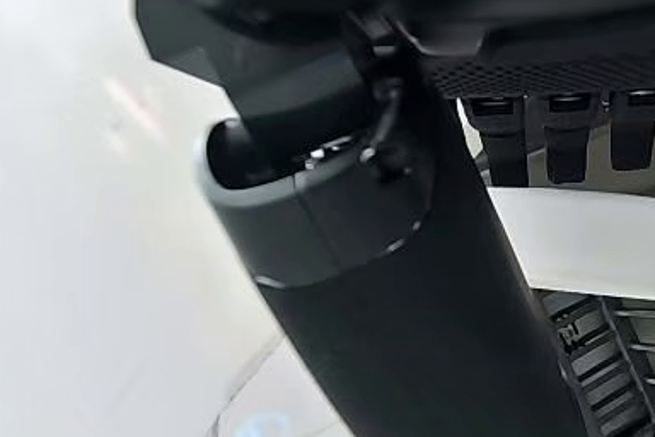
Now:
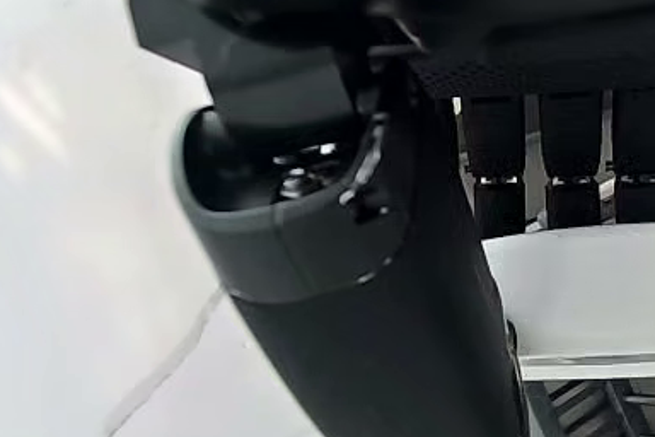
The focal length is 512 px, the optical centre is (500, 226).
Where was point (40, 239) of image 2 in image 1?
[168, 248]
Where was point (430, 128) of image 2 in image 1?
on the gripper
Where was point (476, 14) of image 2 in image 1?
on the gripper
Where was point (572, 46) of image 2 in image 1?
on the gripper
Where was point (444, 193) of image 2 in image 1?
on the gripper
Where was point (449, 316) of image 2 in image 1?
on the gripper
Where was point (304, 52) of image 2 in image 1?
on the gripper
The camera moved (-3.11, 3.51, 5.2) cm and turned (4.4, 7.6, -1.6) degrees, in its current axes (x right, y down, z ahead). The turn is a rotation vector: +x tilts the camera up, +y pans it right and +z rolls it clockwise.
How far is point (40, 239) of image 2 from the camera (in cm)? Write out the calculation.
Same point in image 1: (168, 248)
Lens distortion: small
Without the rotation = (168, 248) rotated by (-4.4, -7.6, 1.6) degrees = (58, 281)
Disparity in y = 281 - 239 = 42 px
Pixels from centre = 281 - 226 = 55 px
Depth = (focal length × move down - pixels from centre × move ahead) / disparity = (512 × 3.51 - 55 × 5.2) / 42 = (1797.12 - 286) / 42 = 1511.12 / 42 = 36.0 cm
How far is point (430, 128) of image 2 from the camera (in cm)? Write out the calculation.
Same point in image 1: it moves with the camera, so can't triangulate
Depth ≈ 5.9 cm
